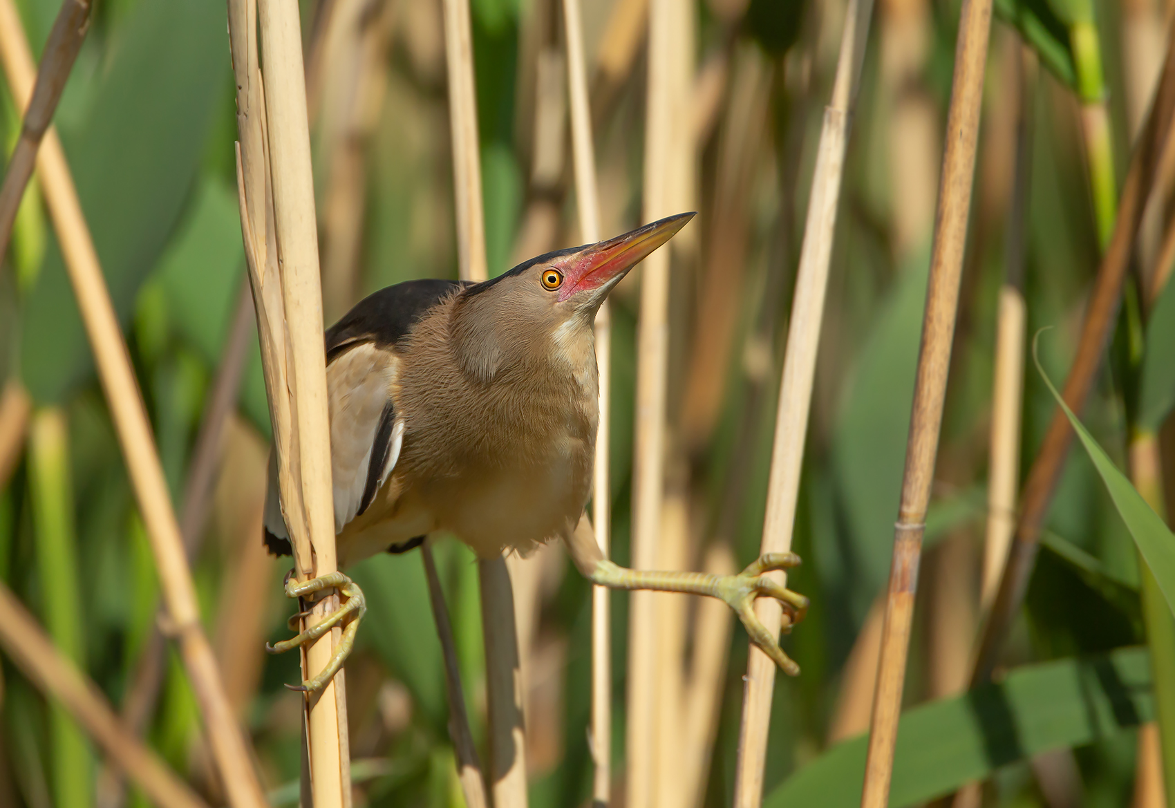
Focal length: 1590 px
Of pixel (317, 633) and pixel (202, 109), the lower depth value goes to pixel (317, 633).
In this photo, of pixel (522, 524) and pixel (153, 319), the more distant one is pixel (153, 319).
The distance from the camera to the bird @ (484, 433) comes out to 530 mm.
